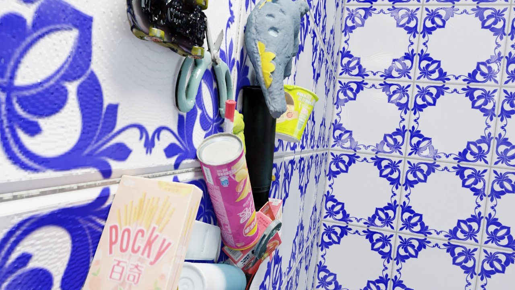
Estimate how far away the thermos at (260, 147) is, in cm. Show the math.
Edge pixels: (253, 85), (264, 205)
Physical size across the view ~ 24.0 cm
Apparent size = sqrt((264 - 253)**2 + (205 - 85)**2) = 121 px
Focal length ~ 370 px
Distance from the camera = focal length * physical size / apparent size = 370 * 24.0 / 121 = 73.4 cm
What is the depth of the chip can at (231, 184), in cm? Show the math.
Edge pixels: (214, 133), (249, 247)
Physical size across the view ~ 19.3 cm
Apparent size = sqrt((249 - 214)**2 + (247 - 133)**2) = 119 px
Distance from the camera = focal length * physical size / apparent size = 370 * 19.3 / 119 = 60.0 cm
